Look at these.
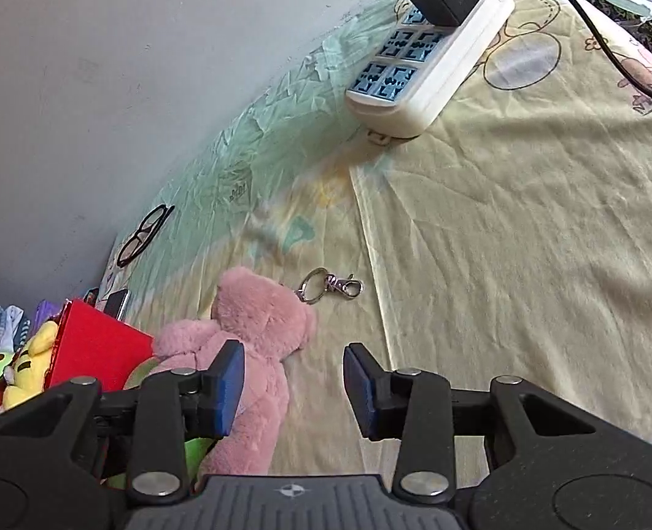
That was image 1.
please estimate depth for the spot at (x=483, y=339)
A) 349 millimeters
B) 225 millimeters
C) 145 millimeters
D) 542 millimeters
B
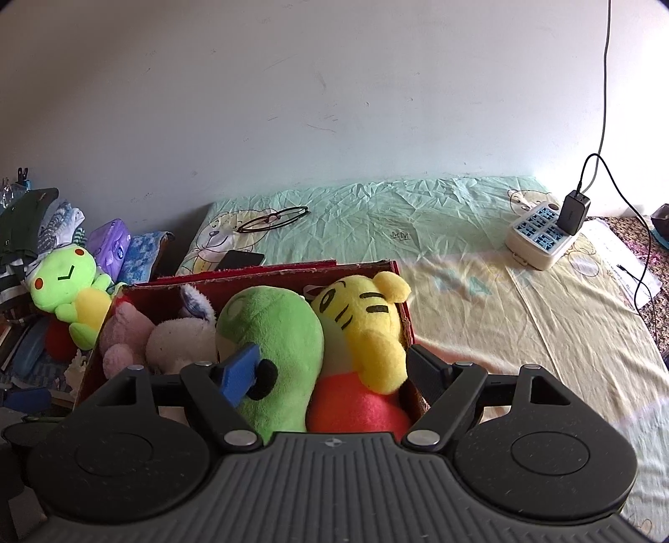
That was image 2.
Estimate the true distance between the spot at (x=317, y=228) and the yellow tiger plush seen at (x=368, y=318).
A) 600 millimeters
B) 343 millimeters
B
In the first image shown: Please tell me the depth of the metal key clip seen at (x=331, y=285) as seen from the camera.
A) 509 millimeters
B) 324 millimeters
B
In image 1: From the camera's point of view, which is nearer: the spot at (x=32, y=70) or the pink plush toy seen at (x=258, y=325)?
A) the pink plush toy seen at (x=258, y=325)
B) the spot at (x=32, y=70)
A
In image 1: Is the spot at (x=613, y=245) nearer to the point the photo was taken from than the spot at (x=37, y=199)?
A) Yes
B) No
A
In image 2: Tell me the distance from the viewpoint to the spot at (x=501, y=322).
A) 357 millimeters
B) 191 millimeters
A
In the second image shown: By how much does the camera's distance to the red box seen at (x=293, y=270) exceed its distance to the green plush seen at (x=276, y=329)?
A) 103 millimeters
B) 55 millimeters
A
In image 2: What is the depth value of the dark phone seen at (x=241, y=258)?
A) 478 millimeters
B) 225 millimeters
A
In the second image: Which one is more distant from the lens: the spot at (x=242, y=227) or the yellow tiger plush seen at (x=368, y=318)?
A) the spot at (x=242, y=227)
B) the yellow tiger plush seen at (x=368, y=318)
A
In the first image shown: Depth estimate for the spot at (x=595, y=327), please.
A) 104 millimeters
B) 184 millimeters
B
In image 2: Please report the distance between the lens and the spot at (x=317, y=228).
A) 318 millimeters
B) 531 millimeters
B
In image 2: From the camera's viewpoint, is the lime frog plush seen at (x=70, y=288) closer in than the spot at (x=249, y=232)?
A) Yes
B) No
A
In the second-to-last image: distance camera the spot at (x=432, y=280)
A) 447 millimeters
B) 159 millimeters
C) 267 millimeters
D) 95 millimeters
C
